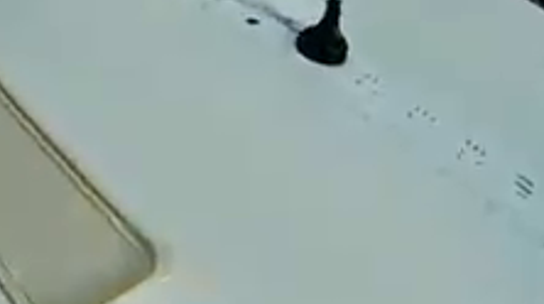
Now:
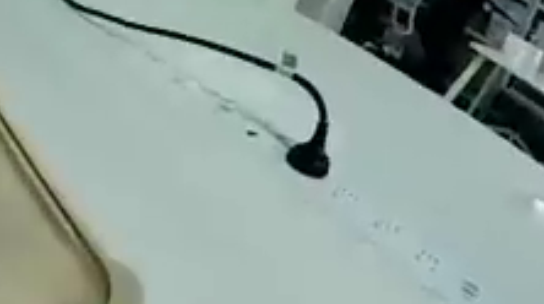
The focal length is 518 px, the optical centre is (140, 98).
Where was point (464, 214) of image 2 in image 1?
[503, 91]
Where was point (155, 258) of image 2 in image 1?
[142, 200]
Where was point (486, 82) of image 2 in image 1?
out of view
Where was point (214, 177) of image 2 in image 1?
[210, 82]
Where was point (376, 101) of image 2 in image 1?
out of view
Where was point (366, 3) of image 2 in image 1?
out of view
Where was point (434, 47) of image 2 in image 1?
out of view
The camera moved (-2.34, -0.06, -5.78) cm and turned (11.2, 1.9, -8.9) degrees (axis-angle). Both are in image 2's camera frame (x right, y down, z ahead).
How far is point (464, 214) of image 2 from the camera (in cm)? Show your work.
Same point in image 1: (503, 91)
Lens distortion: too large to triangulate
Estimated depth ≈ 41.4 cm
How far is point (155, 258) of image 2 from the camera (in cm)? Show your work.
Same point in image 1: (142, 200)
Lens distortion: too large to triangulate
Estimated depth ≈ 25.9 cm
